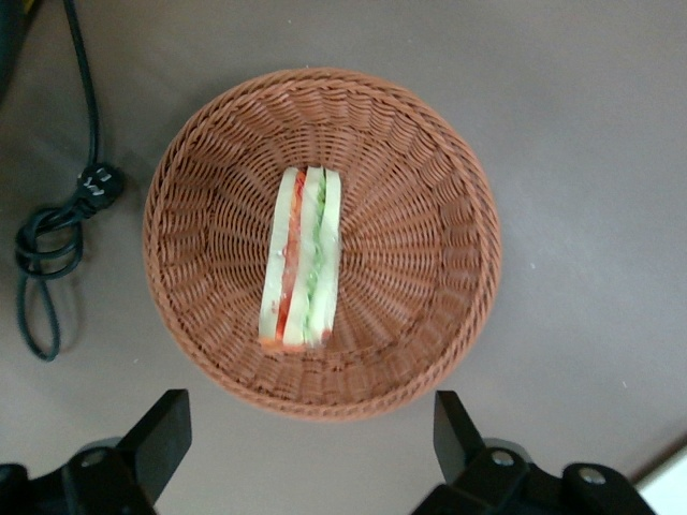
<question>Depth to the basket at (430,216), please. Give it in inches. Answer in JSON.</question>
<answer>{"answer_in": 14.4}</answer>
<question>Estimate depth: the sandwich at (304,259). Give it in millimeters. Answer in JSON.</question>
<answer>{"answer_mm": 305}</answer>
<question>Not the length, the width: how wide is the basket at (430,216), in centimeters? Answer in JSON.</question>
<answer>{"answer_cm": 29.3}</answer>
